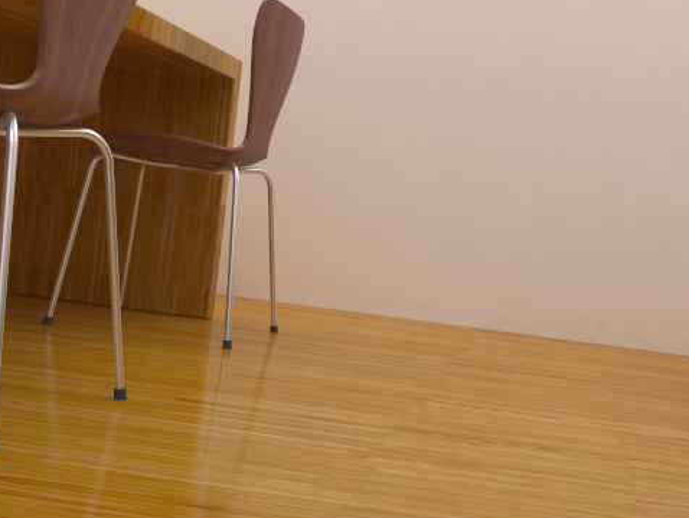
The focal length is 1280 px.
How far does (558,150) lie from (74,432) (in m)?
2.34

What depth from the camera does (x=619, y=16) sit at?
3588mm

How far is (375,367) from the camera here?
2478 mm

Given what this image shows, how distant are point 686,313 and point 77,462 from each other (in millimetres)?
2532

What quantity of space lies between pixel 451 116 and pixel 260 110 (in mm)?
1158

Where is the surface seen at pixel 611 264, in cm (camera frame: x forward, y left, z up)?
(361, -76, -2)

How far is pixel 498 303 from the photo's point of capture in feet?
12.0

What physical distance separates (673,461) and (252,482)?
2.31 feet

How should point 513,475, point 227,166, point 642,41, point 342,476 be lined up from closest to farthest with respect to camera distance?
point 342,476
point 513,475
point 227,166
point 642,41

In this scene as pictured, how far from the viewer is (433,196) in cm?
369

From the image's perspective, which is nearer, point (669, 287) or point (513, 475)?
point (513, 475)

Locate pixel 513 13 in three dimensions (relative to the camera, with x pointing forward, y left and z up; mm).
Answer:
(3638, -484, 700)

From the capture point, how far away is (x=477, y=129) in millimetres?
3662

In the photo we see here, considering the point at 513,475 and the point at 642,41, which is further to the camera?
the point at 642,41

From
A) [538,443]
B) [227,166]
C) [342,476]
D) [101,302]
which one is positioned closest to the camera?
[342,476]

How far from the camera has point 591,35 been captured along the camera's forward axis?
142 inches

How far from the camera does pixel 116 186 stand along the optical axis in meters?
3.04

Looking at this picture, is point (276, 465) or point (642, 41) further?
point (642, 41)

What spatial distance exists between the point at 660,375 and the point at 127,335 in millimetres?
1229

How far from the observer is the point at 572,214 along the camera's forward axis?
11.9 ft

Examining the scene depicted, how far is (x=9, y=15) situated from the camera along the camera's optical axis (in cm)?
231

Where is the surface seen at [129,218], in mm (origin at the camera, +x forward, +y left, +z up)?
(3040, 497, 93)

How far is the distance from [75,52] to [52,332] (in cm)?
99
